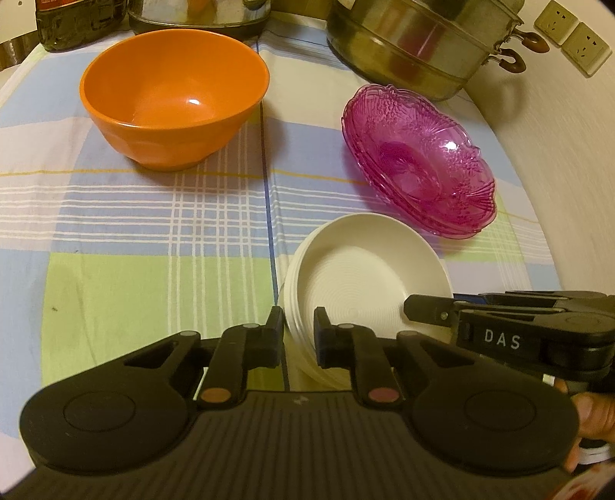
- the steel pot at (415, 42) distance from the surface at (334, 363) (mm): 382
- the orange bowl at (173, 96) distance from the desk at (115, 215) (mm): 131
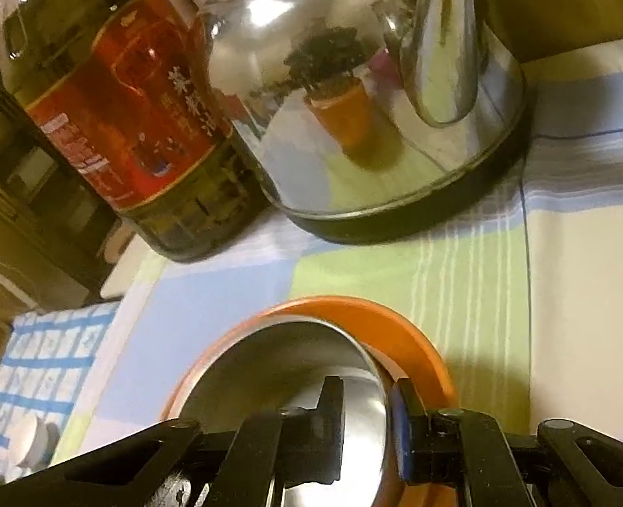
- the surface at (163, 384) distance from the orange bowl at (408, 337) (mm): 261
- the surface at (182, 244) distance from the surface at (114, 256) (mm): 1615
